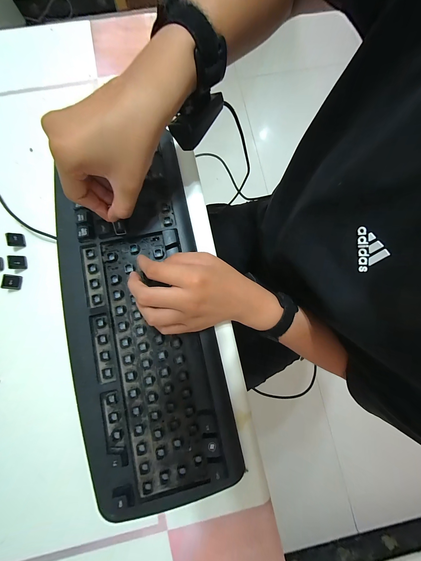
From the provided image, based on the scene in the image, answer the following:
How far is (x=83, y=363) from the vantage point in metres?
0.236

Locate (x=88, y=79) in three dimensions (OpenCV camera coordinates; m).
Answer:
(-0.187, -0.308, 0.312)

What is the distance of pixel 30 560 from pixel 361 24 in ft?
2.017

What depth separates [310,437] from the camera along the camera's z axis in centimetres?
98.6

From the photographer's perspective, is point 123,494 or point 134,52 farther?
point 134,52

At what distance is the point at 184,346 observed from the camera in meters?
0.243

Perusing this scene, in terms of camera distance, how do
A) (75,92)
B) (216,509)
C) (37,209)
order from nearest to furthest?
(216,509)
(37,209)
(75,92)

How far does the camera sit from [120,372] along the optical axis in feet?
0.766

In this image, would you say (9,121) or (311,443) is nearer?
(9,121)

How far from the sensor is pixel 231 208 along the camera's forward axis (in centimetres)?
55.1

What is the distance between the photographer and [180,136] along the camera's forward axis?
0.750 feet

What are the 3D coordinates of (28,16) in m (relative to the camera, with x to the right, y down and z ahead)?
(-1.029, -1.496, 1.156)

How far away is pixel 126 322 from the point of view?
243 mm

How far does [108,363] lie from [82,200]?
0.176 meters

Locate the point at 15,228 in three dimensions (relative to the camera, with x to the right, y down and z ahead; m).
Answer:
(-0.256, -0.069, 0.268)

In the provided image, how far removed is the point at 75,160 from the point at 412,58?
0.258 metres

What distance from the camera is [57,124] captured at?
157 mm

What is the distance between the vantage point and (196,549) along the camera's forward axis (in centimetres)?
22.3

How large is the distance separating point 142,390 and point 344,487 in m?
1.200

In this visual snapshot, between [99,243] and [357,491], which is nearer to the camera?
[99,243]

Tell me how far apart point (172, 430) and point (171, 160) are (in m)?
0.323

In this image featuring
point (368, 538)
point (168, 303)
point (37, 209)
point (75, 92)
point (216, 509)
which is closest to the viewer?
point (168, 303)

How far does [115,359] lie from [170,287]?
117 mm
